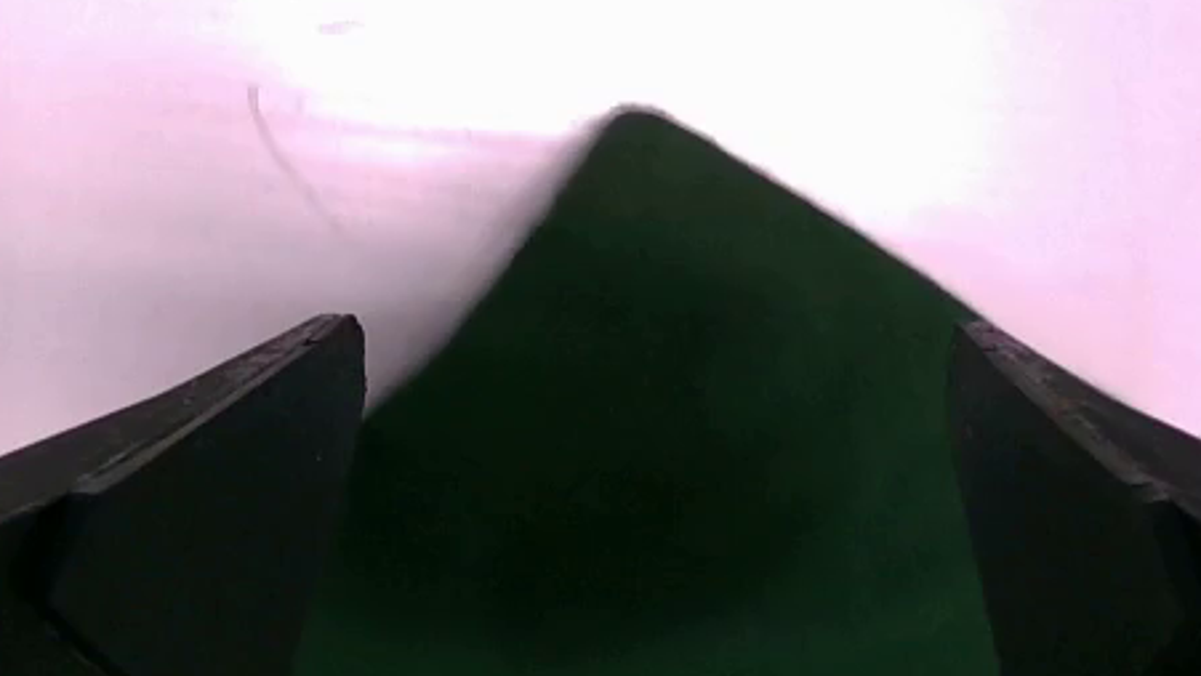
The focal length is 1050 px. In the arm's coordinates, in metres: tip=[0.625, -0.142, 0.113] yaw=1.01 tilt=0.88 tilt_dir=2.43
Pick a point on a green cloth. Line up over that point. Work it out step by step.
Green cloth: at (648, 608)
Going straight down, the gripper lands at: (592, 290)
Gap right in the image ≈ 0.013 m
Gap up in the image ≈ -0.077 m
Image right, in the arm's axes = (cos(yaw), sin(yaw)) = (cos(1.01), sin(1.01)) = (0.532, 0.847)
Image up, in the arm's axes = (-sin(yaw), cos(yaw)) = (-0.847, 0.532)
Move = gap right × image right + gap up × image up = 0.013 × (0.532, 0.847) + (-0.077) × (-0.847, 0.532) = (0.072, -0.030) m
Target = tip + move = (0.625, -0.142) + (0.072, -0.030) = (0.697, -0.172) m
Distance to move = √(0.072² + (-0.030)²) = 0.078 m
Lined up before the move (within 0.02 m)? 0.078 ≥ 0.02, so no
